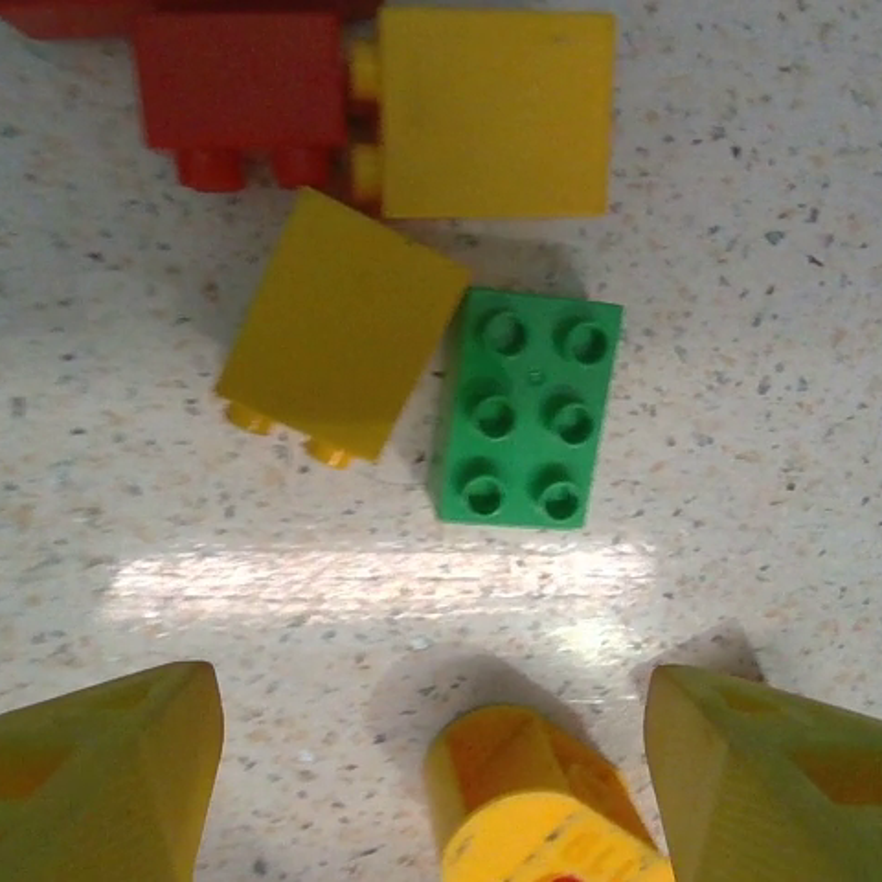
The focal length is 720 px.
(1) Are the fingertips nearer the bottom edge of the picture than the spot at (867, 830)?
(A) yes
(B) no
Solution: B
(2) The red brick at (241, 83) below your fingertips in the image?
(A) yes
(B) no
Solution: B
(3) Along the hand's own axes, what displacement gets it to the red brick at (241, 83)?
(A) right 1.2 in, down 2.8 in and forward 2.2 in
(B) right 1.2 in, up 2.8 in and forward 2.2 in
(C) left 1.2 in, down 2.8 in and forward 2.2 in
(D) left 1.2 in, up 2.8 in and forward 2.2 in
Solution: D
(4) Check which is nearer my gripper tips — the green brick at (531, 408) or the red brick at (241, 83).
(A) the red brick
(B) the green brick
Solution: B
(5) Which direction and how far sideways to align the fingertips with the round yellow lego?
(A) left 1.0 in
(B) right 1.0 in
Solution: B
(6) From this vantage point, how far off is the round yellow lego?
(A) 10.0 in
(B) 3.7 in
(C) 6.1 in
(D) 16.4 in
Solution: C
